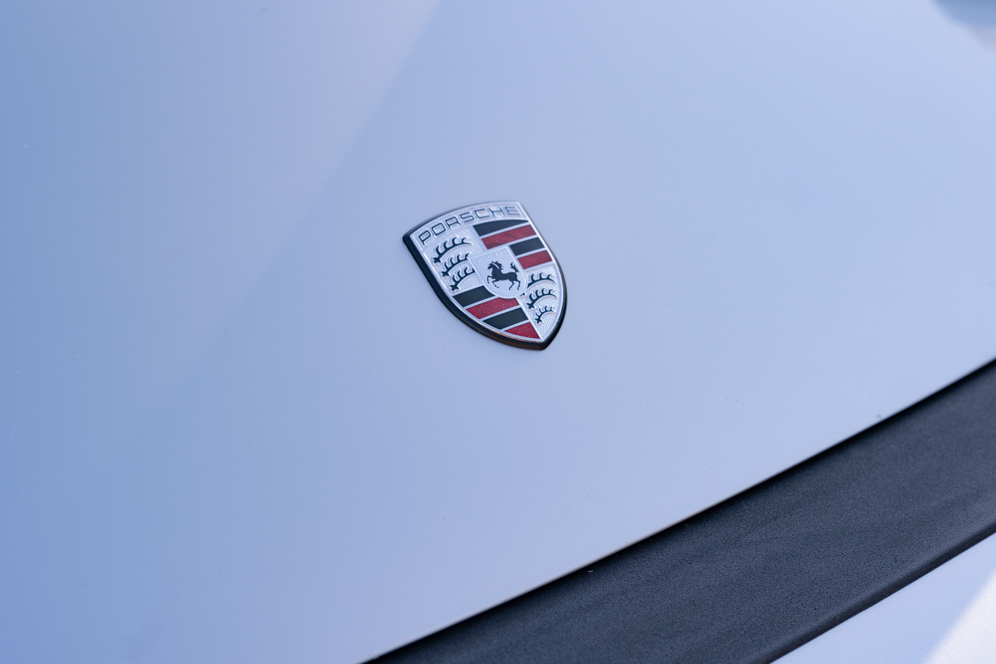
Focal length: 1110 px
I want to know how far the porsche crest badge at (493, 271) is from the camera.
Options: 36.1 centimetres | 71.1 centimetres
36.1 centimetres
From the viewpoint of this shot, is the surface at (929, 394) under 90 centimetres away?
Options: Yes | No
Yes
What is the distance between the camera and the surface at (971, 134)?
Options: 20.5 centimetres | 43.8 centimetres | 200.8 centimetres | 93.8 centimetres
43.8 centimetres
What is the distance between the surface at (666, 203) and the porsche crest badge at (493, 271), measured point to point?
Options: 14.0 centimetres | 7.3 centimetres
7.3 centimetres
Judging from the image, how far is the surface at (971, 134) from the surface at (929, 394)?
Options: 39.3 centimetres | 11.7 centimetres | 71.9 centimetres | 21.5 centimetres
11.7 centimetres
